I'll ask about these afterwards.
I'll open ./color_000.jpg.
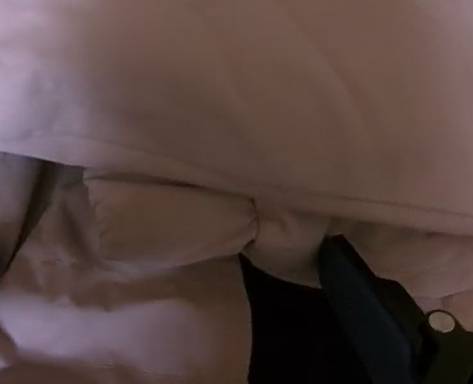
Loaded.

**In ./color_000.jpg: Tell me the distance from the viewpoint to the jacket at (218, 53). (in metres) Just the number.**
0.080

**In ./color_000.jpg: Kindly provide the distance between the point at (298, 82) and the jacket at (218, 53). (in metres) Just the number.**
0.019

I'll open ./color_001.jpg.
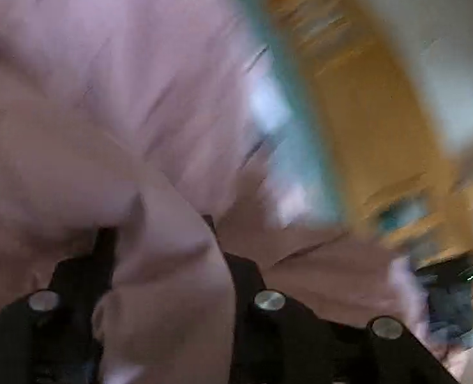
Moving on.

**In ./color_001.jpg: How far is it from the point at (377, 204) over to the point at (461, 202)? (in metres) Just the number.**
0.337

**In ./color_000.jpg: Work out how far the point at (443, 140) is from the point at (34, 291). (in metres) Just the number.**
0.112

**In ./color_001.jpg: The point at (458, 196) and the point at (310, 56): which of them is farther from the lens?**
point at (310, 56)

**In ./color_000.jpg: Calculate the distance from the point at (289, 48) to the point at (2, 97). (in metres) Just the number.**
0.065

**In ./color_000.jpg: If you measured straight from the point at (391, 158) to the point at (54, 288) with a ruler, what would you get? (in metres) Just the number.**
0.090

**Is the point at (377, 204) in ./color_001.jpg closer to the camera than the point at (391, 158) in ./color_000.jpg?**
no

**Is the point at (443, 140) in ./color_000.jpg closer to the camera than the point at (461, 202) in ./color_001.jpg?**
yes

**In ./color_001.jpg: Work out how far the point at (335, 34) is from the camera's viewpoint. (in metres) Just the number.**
1.670

